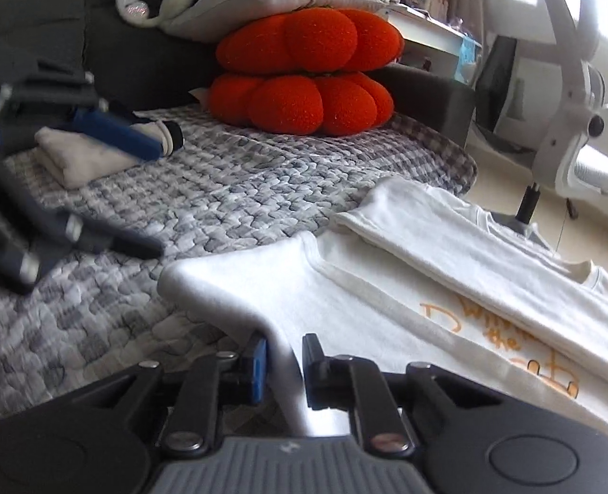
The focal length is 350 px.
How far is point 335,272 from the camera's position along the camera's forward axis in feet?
0.82

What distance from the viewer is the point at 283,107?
1.789ft

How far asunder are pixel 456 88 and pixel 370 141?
24.2cm

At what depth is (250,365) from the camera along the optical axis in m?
0.10

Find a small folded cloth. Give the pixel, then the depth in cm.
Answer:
[80,158], 37.0 cm

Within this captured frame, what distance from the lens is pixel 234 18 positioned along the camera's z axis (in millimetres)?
537

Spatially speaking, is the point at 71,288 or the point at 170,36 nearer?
the point at 71,288

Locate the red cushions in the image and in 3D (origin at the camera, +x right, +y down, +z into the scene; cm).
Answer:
[308,68], at (1.1, -31.6, 56.7)

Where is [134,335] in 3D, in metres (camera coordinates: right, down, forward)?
(-0.101, 0.053, 0.190)

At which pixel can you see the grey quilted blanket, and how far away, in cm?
(208, 196), 34.7 cm

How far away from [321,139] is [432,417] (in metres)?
0.57

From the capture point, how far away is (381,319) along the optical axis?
22.0 centimetres

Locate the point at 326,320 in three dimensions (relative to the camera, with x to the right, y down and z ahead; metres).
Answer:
(0.014, 0.045, 0.214)

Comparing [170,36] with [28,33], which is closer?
[28,33]

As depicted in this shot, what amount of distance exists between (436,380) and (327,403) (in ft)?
0.11

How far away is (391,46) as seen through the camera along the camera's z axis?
1.856ft

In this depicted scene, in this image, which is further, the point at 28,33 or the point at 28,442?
the point at 28,33

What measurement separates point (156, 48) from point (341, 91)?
16.95 inches

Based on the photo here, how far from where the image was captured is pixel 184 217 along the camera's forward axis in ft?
1.01

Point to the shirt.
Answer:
(403, 281)

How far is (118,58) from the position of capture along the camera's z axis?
609mm

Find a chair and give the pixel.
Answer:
(578, 96)
